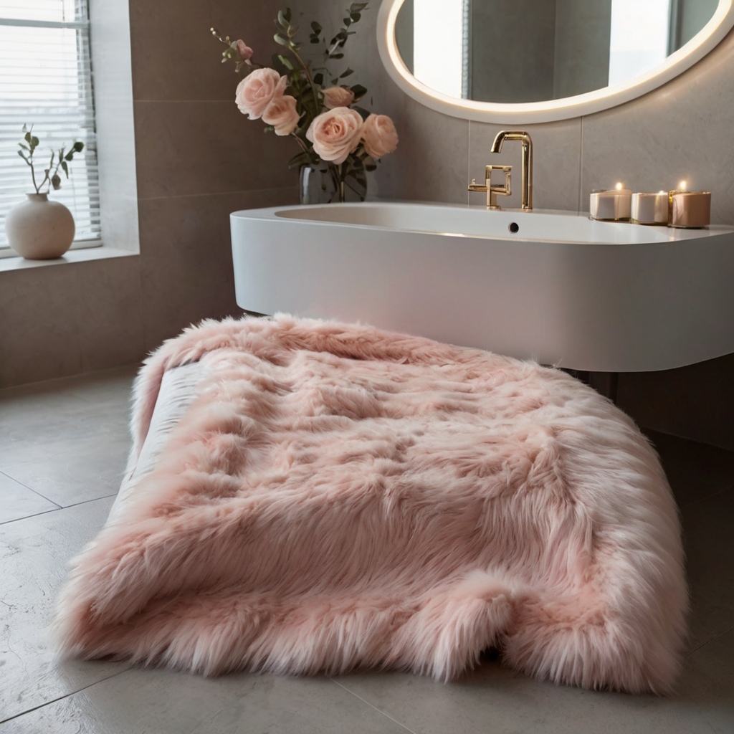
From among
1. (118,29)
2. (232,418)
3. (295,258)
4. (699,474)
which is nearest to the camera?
(232,418)

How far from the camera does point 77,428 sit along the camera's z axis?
9.19 feet

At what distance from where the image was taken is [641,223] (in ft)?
8.16

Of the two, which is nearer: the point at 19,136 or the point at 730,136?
the point at 730,136

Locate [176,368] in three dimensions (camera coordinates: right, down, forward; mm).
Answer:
(-487, 5, 2334)

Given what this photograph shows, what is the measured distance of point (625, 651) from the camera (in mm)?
1343

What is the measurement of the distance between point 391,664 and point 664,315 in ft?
3.75

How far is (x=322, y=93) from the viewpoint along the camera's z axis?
11.1 feet

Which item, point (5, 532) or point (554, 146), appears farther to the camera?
point (554, 146)

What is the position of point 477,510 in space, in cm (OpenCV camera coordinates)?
(19, 24, 156)

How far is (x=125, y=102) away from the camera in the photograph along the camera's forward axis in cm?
351

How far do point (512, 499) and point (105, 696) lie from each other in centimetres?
72

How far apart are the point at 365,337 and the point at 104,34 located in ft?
6.48

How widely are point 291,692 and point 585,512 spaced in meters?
0.55

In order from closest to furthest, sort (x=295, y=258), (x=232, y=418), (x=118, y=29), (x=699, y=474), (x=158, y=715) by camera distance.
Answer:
(x=158, y=715) → (x=232, y=418) → (x=699, y=474) → (x=295, y=258) → (x=118, y=29)

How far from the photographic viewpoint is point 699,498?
2211 millimetres

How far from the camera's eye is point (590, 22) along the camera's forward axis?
281 cm

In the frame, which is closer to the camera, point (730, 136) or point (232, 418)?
point (232, 418)

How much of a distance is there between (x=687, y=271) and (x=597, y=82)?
0.93 m

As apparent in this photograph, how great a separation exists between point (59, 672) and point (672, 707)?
0.94m

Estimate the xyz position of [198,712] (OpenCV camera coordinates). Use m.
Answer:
(-0.24, 0.50, 1.33)

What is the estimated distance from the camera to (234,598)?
1.49 meters

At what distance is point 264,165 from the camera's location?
3924 millimetres
